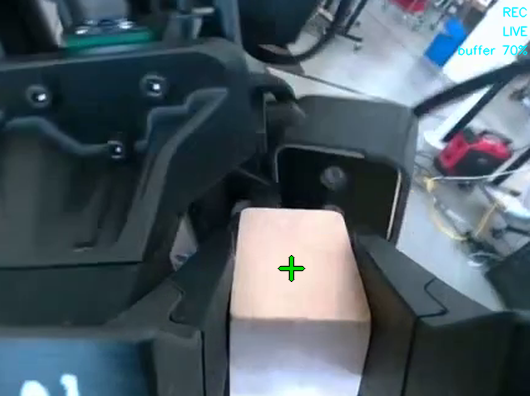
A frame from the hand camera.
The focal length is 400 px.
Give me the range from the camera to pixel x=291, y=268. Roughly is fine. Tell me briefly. 92 mm.
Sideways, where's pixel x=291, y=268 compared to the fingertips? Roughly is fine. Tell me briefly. 1 mm to the right.
